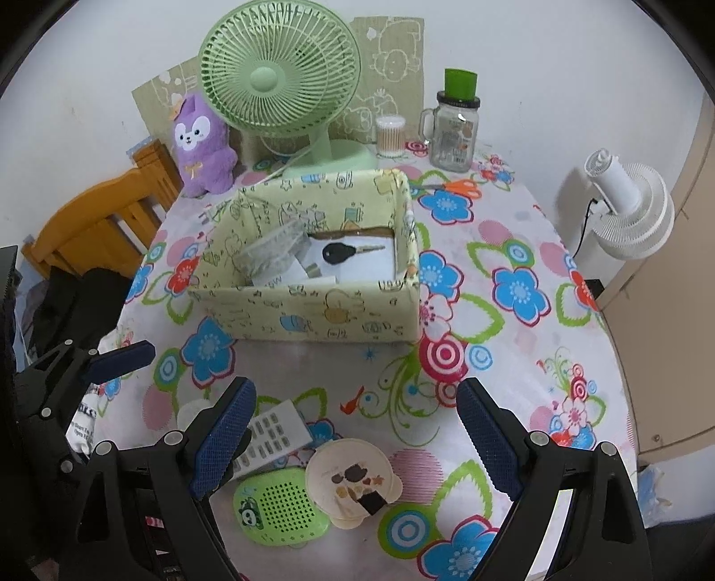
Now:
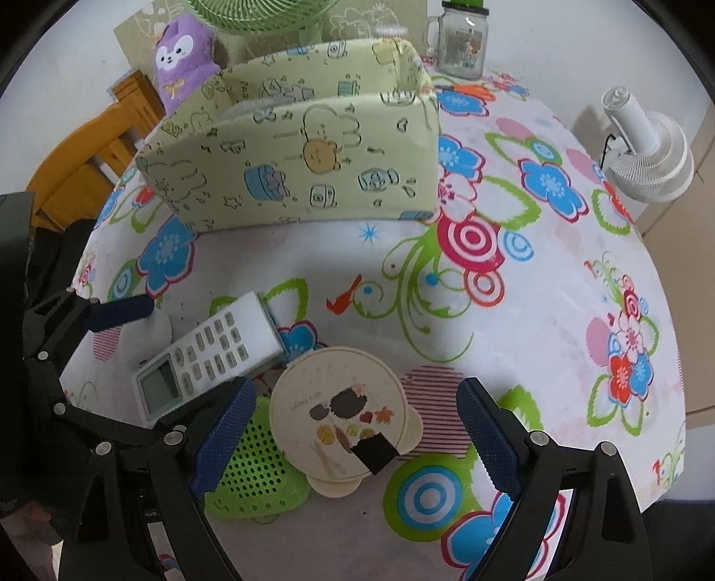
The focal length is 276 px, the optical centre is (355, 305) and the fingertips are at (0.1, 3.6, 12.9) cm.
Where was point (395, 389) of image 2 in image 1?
[385, 464]
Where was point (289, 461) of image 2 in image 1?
[318, 508]
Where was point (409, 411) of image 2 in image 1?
[393, 477]
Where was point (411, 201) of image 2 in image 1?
[399, 337]
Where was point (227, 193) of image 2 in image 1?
[265, 324]
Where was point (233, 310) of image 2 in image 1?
[277, 412]
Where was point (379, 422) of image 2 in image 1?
[375, 484]
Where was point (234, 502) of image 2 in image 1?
[277, 535]
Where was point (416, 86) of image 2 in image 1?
[406, 251]
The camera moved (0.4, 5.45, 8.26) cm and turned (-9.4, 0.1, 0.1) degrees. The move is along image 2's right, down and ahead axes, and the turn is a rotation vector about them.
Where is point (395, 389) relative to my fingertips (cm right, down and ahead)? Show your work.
Same point in image 1: (385, 464)
Lens distortion: too large to triangulate
Depth by eye ≈ 14.2 cm
Right of the camera ≈ 2.1 cm
Down from the camera ≈ 4.5 cm
From the fingertips = (right, down, depth) - fingertips = (2.1, 4.5, 14.2) - (0.1, 3.6, 12.9) = (2.0, 0.9, 1.3) cm
Between the fingers? maybe
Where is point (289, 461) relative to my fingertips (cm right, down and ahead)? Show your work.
Same point in image 1: (318, 508)
Lens distortion: significant, but it mostly cancels in the depth
With the camera's turn undone = (318, 508) rotated by (9.4, -0.1, -0.1) degrees = (321, 445)
Parallax in x = 321 - 289 = 32 px
Pixels from centre = 321 - 355 = -34 px
Depth = (focal length × move right - pixels from centre × move ahead) / parallax = (276 × 0.4 - (-34) × 8.26) / 32 = (110.4 - (-280.84)) / 32 = 391.24 / 32 = 12.2 cm
Right of the camera ≈ -3.4 cm
Down from the camera ≈ 8.0 cm
From the fingertips = (right, down, depth) - fingertips = (-3.4, 8.0, 12.2) - (0.1, 3.6, 12.9) = (-3.5, 4.4, -0.7) cm
Between the fingers? no
